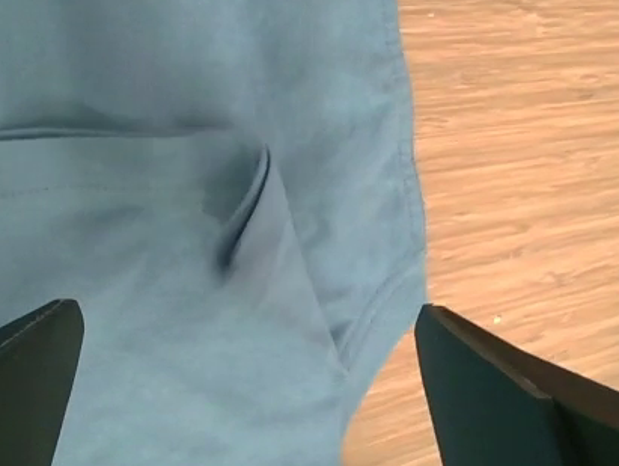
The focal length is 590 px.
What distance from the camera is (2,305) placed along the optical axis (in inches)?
7.43

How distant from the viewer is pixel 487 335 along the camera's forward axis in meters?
0.120

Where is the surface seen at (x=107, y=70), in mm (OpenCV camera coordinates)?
(-64, -52, 183)

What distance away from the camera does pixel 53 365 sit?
12.5 cm

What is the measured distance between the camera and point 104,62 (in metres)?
0.182

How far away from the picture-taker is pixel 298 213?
0.230m

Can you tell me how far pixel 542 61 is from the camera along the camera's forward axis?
0.863 ft

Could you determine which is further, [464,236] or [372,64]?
[464,236]

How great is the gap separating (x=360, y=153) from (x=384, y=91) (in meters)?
0.025

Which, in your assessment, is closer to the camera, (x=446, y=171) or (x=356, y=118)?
(x=356, y=118)

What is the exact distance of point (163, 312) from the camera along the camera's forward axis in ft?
0.709

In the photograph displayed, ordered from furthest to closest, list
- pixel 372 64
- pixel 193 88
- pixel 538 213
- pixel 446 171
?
pixel 538 213
pixel 446 171
pixel 372 64
pixel 193 88

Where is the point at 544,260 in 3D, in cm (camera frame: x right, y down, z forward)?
(11.6, 1.4, 30.3)

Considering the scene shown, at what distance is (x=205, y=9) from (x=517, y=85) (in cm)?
14.1

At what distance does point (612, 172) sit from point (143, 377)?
24.4 cm

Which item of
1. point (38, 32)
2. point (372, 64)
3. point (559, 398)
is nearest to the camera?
point (559, 398)

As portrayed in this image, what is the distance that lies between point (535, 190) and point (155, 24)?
189mm

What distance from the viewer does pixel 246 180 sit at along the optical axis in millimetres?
216

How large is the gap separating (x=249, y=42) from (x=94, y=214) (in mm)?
79

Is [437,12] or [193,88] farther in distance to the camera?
[437,12]

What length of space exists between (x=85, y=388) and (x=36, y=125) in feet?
0.318

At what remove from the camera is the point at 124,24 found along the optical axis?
0.596 feet

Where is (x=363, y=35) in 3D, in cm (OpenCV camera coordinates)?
(1.9, -7.2, 22.0)
